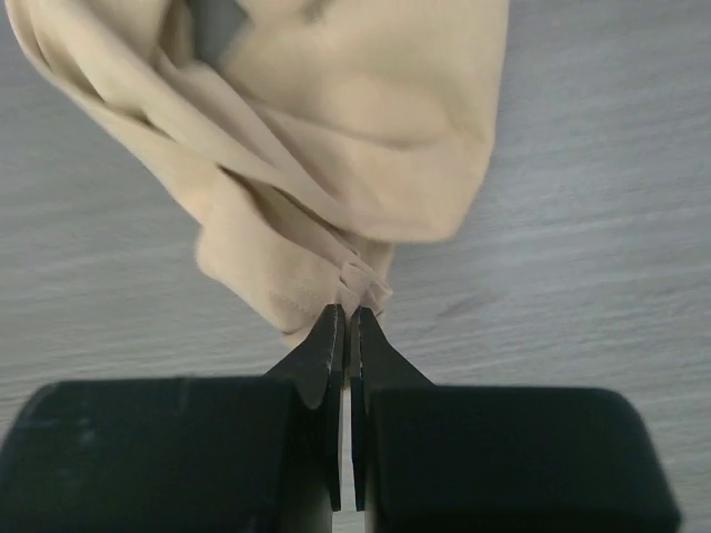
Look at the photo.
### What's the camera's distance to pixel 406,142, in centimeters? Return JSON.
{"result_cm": 19.1}

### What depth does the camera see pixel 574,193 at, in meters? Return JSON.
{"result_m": 0.207}

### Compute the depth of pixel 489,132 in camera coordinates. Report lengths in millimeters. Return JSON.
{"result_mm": 186}

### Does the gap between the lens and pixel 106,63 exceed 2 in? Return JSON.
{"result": true}

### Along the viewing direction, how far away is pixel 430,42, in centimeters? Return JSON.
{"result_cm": 17.7}

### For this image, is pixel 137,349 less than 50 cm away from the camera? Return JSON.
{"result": true}

